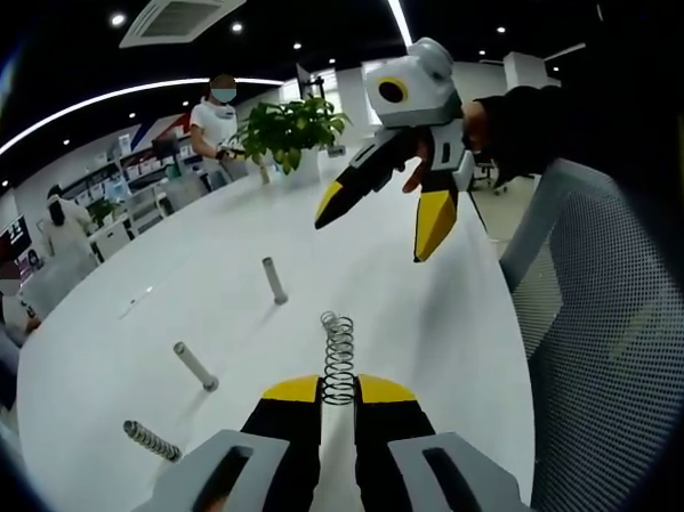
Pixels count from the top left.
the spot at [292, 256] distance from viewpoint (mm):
373
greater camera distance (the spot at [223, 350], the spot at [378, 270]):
spot at [378, 270]
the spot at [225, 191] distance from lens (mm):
1100
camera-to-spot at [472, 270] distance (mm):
272
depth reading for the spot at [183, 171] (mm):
3316
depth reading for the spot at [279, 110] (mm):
680
